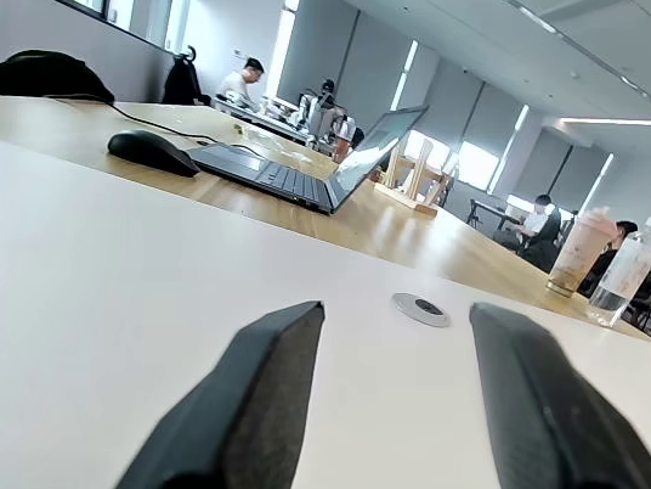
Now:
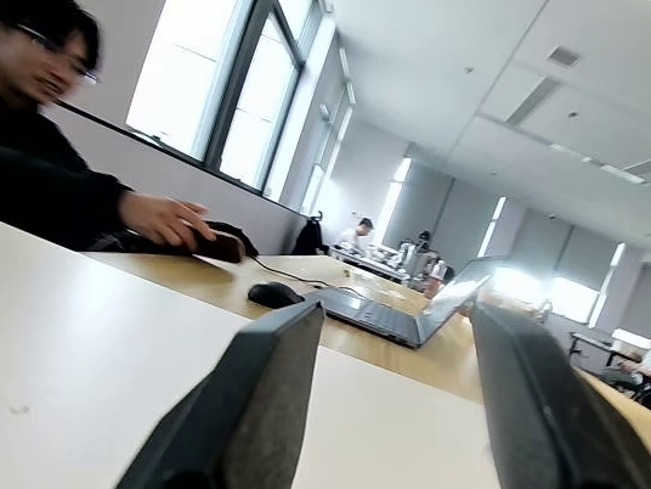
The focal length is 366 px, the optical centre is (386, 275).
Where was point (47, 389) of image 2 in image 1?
out of view
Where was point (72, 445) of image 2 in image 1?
out of view
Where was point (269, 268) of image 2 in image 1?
[132, 117]
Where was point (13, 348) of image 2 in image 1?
out of view
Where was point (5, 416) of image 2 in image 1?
out of view
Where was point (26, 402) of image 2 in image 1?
out of view
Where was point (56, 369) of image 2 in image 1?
out of view
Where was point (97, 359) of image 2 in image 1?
out of view
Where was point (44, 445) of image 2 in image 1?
out of view
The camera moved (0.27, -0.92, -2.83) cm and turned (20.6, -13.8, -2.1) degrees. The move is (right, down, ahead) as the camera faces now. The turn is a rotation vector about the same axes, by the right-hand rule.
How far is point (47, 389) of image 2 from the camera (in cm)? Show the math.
Match in image 1: out of view, so can't triangulate
Depth by eye: about 17.7 cm
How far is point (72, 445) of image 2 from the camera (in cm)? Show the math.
Match in image 1: out of view, so can't triangulate
Depth by eye: about 15.2 cm
